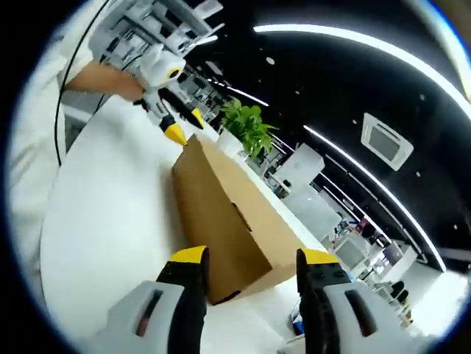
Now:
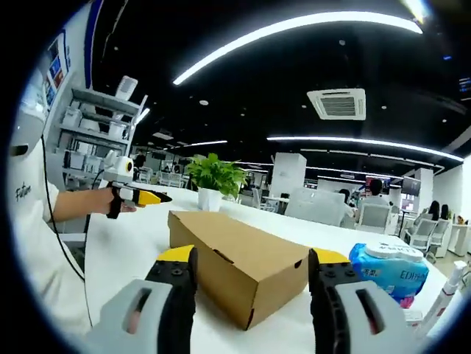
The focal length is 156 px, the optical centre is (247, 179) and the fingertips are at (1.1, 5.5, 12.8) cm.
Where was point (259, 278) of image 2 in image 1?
[272, 264]
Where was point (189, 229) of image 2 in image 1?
[210, 164]
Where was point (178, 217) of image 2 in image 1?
[202, 145]
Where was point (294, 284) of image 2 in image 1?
[280, 278]
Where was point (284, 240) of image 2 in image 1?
[288, 226]
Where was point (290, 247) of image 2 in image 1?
[292, 236]
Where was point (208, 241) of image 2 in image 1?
[227, 190]
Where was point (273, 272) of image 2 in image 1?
[285, 263]
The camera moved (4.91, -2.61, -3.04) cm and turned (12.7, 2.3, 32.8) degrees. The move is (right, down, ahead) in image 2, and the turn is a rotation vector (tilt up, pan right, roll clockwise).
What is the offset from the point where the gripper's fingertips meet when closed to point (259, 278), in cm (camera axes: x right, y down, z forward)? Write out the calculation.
In image 1: (272, 264)
Lens distortion: too large to triangulate
Depth ≈ 13.3 cm
Right of the camera ≈ 1.1 cm
Down from the camera ≈ 9.9 cm
From the fingertips = (right, down, depth) - fingertips = (1.1, 9.9, 13.3) - (1.1, 5.5, 12.8) = (0.0, 4.4, 0.5) cm
Between the fingers? no
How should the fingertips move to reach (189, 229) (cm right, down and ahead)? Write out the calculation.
In image 1: (210, 164)
Lens distortion: too large to triangulate
Depth ≈ 24.5 cm
Right of the camera ≈ -10.1 cm
Down from the camera ≈ 8.6 cm
From the fingertips = (right, down, depth) - fingertips = (-10.1, 8.6, 24.5) - (1.1, 5.5, 12.8) = (-11.2, 3.1, 11.7) cm
Between the fingers? no
